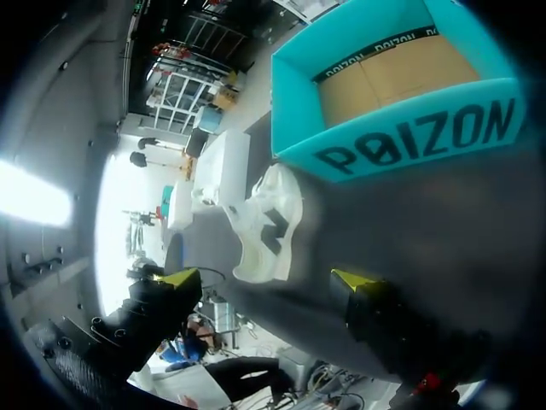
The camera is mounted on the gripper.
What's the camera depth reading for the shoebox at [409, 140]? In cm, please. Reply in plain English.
It's roughly 15.2 cm from the lens.

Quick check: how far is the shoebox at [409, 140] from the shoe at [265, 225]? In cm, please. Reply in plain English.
Close to 30.6 cm.

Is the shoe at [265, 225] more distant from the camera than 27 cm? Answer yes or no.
Yes

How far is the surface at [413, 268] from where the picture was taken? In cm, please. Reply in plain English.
The camera is 19.5 cm from the surface at [413, 268].

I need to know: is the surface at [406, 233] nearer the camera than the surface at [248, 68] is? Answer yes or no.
Yes

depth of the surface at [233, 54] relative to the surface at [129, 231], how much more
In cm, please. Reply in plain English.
186.0 cm behind.

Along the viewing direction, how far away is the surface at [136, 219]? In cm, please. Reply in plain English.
I'd say 146.8 cm.

